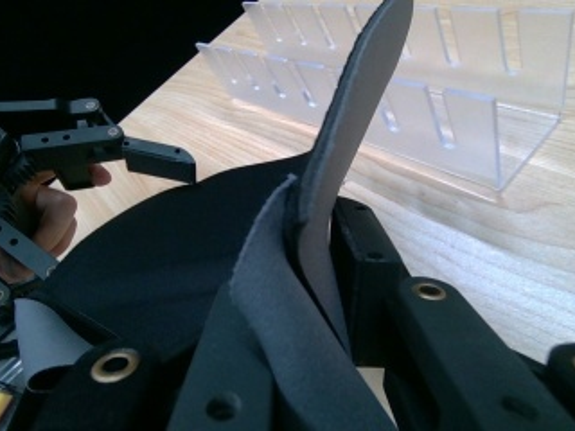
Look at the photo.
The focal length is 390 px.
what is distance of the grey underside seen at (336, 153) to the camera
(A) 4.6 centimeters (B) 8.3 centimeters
B
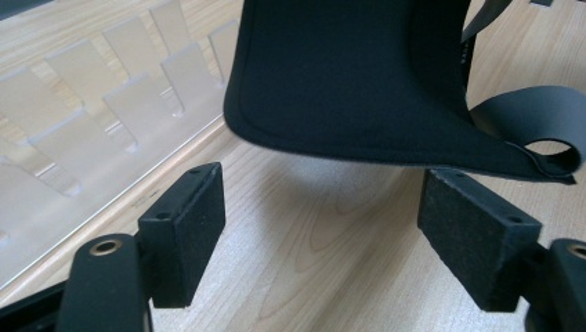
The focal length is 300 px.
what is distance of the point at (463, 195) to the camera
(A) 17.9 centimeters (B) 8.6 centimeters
B
